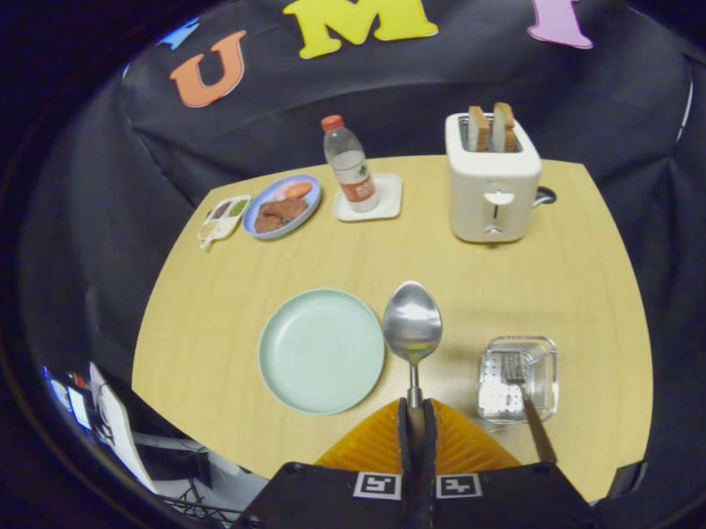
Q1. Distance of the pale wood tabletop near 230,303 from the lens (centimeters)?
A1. around 50.0 centimeters

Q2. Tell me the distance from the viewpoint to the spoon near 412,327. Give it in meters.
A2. around 0.140 meters

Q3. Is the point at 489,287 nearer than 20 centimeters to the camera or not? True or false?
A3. false

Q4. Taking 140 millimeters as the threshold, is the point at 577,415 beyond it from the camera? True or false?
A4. true

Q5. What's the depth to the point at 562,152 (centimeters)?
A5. around 52.0 centimeters

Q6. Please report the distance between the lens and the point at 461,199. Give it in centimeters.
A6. around 34.2 centimeters

